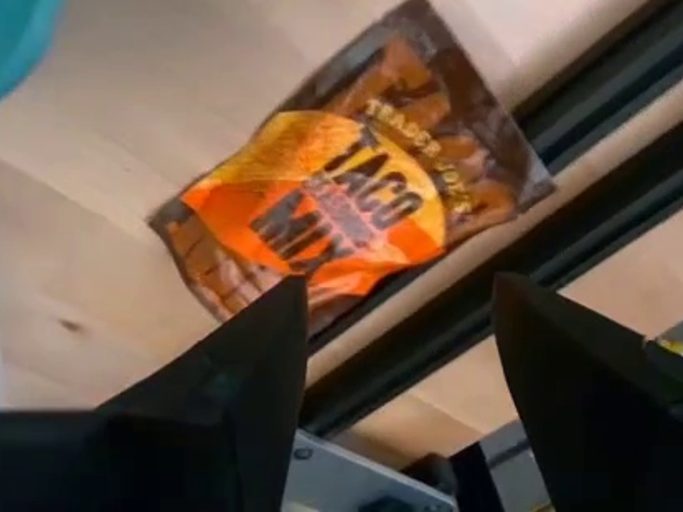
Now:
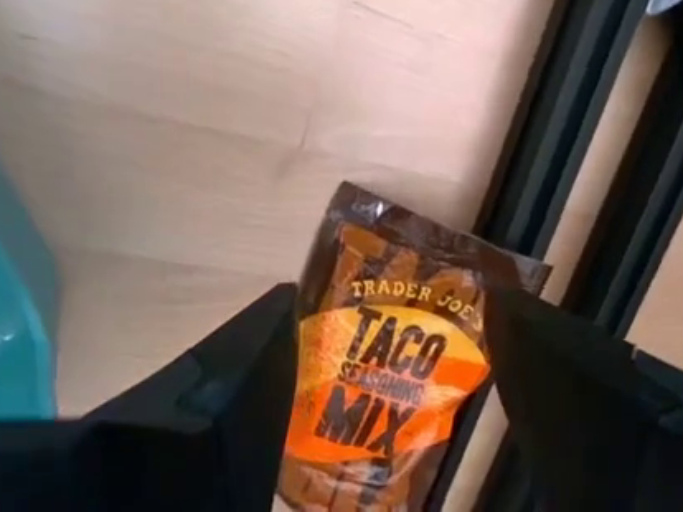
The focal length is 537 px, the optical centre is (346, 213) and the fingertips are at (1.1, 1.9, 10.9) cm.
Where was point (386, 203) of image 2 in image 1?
[449, 41]
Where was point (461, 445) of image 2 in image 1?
[367, 308]
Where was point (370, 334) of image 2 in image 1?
[357, 158]
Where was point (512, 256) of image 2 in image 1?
[532, 159]
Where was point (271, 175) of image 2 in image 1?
out of view
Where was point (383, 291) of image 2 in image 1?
[395, 124]
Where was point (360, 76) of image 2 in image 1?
out of view
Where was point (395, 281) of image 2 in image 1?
[412, 121]
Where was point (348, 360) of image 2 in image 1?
[322, 172]
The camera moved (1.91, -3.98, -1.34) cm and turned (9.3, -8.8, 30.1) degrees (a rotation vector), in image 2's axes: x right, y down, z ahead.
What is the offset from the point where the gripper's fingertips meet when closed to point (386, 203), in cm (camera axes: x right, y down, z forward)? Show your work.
In image 1: (449, 41)
Lens distortion: small
Corrected for the turn = (449, 41) rotated by (-9.3, 8.8, -30.1) degrees = (449, 78)
Parallax in y = 78 - 203 = -125 px
Pixels from centre = 78 - 213 = -135 px
Depth = (focal length × move down - pixels from centre × move ahead) / parallax = (537 × (-3.98) - (-135) × (-1.34)) / (-125) = (-2137.26 - 180.9) / (-125) = -2318.16 / (-125) = 18.5 cm
Right of the camera = (x - centre x) × depth / focal length = (386 - 346) × 18.5 / 537 = 1.4 cm
Down from the camera = (y - centre y) × depth / focal length = (203 - 213) × 18.5 / 537 = -0.3 cm
Offset = (right, down, depth) - fingertips = (1.4, -0.3, 18.5) - (1.1, 1.9, 10.9) = (0.3, -2.2, 7.6) cm
Between the fingers? no
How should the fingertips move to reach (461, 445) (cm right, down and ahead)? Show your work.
In image 1: (367, 308)
Lens distortion: small
Corrected for the turn = (367, 308) rotated by (-9.3, 8.8, -30.1) degrees = (521, 354)
Parallax in y = 354 - 445 = -91 px
Pixels from centre = 354 - 213 = 141 px
Depth = (focal length × move down - pixels from centre × move ahead) / parallax = (537 × (-3.98) - 141 × (-1.34)) / (-91) = (-2137.26 - (-188.94)) / (-91) = -1948.32 / (-91) = 21.4 cm
Right of the camera = (x - centre x) × depth / focal length = (461 - 346) × 21.4 / 537 = 4.6 cm
Down from the camera = (y - centre y) × depth / focal length = (445 - 213) × 21.4 / 537 = 9.2 cm
Offset = (right, down, depth) - fingertips = (4.6, 9.2, 21.4) - (1.1, 1.9, 10.9) = (3.5, 7.3, 10.5) cm
Between the fingers? no
